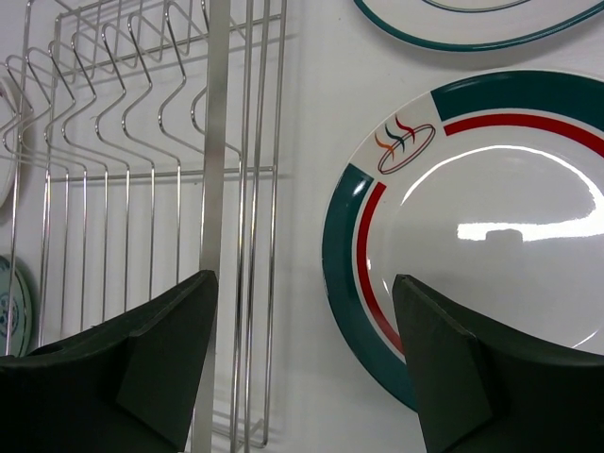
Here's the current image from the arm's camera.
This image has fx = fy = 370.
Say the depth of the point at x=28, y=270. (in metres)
approx. 0.433 metres
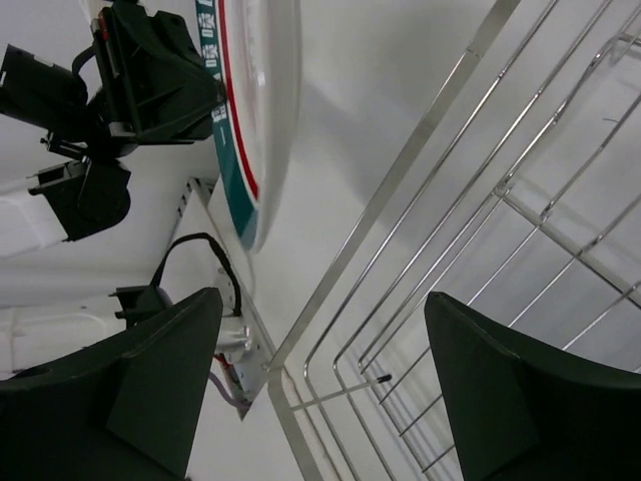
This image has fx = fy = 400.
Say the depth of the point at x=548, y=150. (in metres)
approx. 0.268 metres
